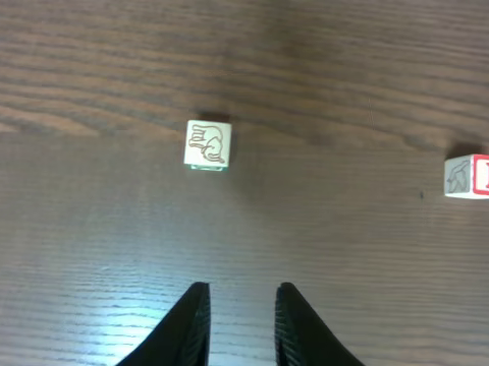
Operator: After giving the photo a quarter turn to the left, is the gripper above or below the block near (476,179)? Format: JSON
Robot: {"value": "below"}
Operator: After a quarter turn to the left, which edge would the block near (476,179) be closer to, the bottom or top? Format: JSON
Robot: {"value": "top"}
